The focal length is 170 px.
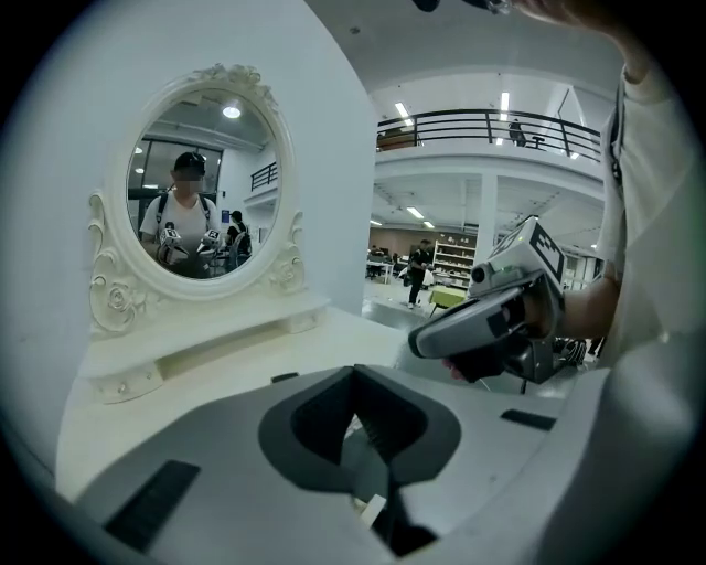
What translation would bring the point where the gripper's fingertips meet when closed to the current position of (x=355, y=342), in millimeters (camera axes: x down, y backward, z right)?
(137, -409, 9)

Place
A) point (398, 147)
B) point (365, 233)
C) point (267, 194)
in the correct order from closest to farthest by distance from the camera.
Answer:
point (267, 194), point (365, 233), point (398, 147)

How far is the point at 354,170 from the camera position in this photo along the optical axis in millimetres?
820

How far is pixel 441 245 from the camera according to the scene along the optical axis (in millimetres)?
4639

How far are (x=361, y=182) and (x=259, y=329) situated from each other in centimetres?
91.7

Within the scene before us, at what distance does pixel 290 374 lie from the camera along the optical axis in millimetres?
341

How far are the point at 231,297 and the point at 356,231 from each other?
0.731 meters

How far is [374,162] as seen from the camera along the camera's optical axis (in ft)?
3.209

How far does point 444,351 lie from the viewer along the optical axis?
4.09 inches

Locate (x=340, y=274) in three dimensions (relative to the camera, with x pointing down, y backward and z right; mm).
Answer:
(-49, -875, -54)

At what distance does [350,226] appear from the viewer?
880 mm

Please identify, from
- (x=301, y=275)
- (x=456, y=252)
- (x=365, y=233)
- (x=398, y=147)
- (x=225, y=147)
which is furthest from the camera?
(x=456, y=252)

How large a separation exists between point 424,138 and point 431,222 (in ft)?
8.390

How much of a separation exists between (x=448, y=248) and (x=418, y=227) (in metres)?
1.125

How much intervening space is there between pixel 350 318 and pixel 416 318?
254.5cm

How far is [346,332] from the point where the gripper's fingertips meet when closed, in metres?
0.480

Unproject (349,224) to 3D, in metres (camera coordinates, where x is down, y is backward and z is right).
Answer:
(-0.319, -0.871, -0.007)

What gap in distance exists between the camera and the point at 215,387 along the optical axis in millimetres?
266

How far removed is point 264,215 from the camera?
506 millimetres

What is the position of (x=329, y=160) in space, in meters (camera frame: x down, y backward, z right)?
(-0.557, -0.652, -0.096)

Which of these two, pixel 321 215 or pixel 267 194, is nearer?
pixel 267 194

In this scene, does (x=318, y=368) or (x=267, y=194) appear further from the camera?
(x=267, y=194)

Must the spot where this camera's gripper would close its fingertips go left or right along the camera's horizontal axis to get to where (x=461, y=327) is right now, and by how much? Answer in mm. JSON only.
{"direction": "right", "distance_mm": 67}

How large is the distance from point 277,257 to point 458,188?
11.539 feet

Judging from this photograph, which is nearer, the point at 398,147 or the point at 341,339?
the point at 341,339

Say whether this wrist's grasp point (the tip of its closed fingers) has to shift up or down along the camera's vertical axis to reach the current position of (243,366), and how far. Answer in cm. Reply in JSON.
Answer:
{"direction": "down", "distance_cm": 15.4}

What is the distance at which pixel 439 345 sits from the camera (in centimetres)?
10.5
